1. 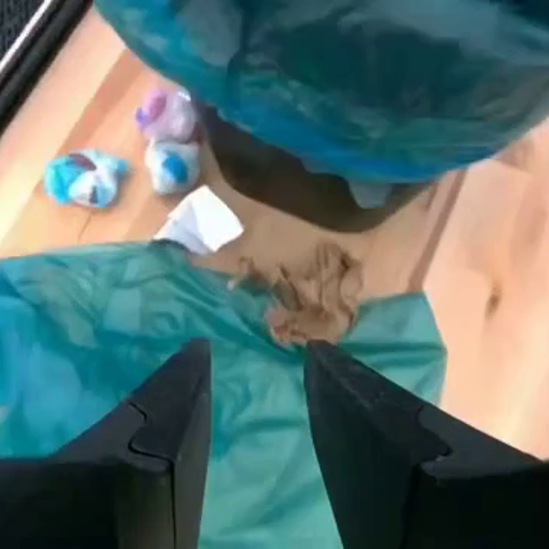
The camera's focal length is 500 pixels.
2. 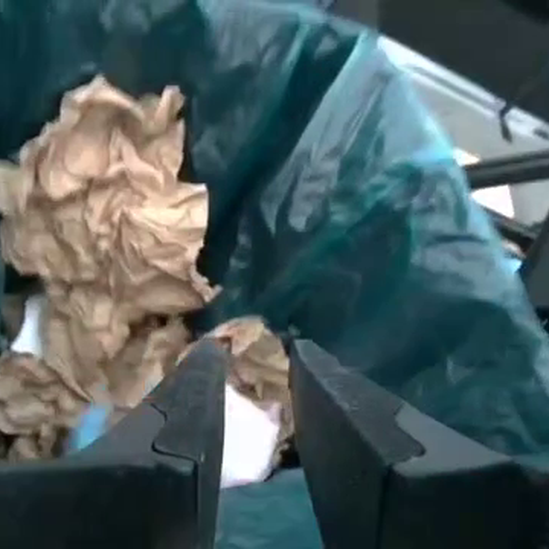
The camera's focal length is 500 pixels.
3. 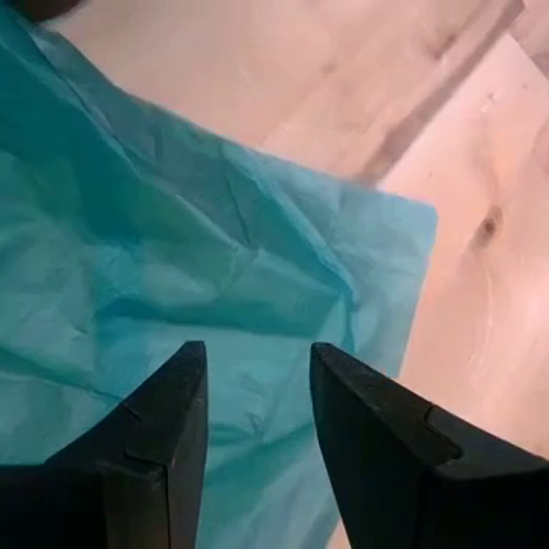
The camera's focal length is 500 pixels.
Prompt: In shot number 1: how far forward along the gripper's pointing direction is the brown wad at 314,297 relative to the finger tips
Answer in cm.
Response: Around 22 centimeters forward.

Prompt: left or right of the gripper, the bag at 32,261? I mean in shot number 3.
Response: Hmm, left.

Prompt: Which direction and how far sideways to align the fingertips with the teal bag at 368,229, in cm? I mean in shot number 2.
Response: 5 centimeters right, approximately.

